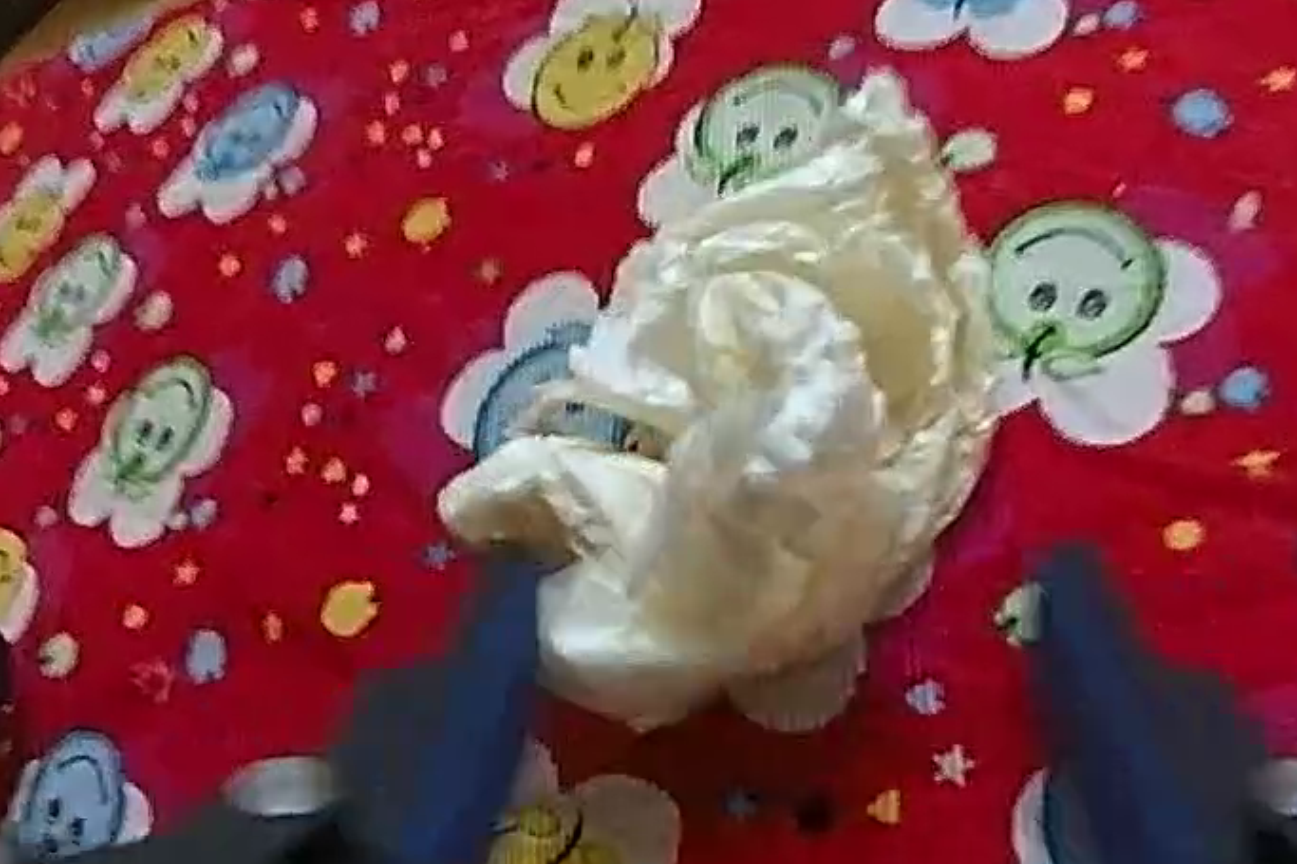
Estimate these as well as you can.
Width-wise, the crumpled paper wad comes in at 4.5 centimetres.
From the lens, the crumpled paper wad is about 9.9 centimetres away.
